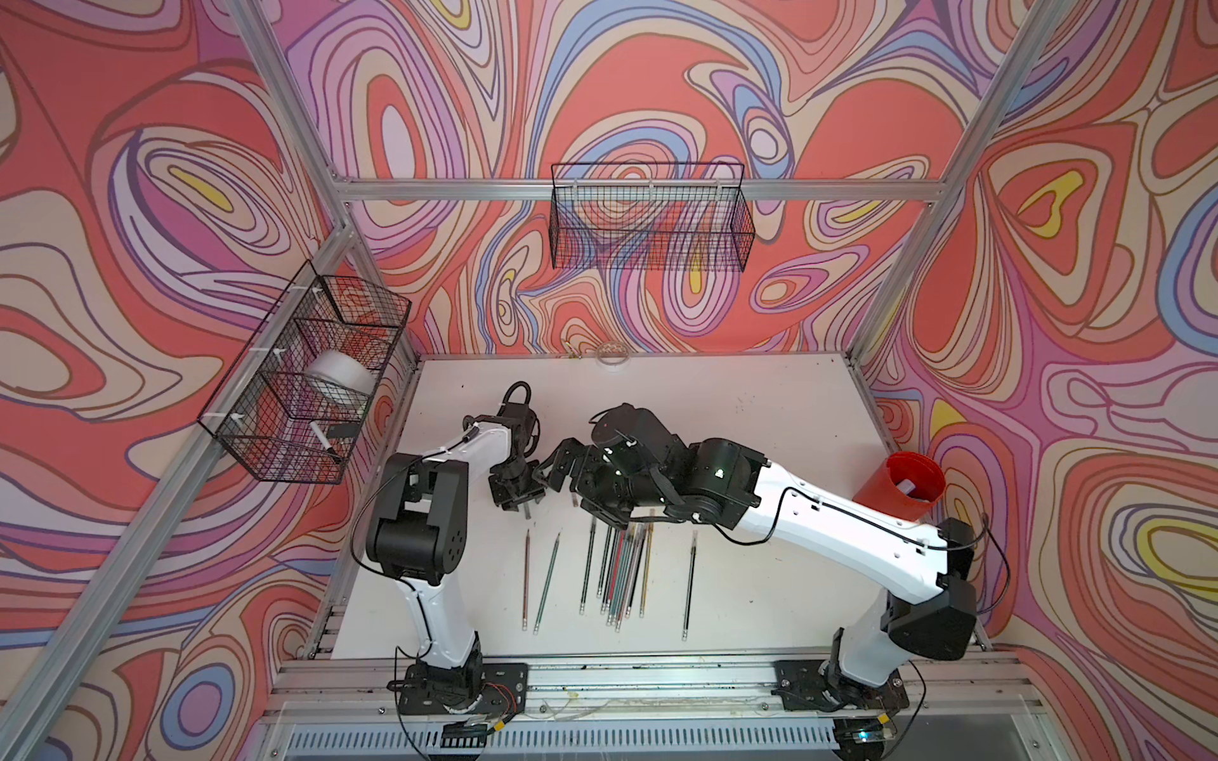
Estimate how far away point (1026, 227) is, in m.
0.748
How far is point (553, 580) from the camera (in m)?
0.861
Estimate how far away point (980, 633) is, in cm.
85.6
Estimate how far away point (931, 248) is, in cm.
97.7
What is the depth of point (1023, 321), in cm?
75.5
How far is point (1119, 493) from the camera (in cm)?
61.7
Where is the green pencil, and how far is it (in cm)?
(538, 616), 82.2 cm
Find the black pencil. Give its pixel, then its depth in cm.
(687, 616), 82.2 cm
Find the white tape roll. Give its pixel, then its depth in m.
(342, 368), 0.752 m
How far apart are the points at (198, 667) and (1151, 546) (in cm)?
124.1
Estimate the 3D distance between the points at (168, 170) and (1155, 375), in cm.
124.8
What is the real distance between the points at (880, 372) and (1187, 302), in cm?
63.7
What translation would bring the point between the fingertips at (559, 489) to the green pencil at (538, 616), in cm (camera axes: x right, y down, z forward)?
-5.7, 25.6, 16.9
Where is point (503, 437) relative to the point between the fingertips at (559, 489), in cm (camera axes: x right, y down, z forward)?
-8.9, -7.0, 4.5
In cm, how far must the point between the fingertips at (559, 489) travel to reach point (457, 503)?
16.4
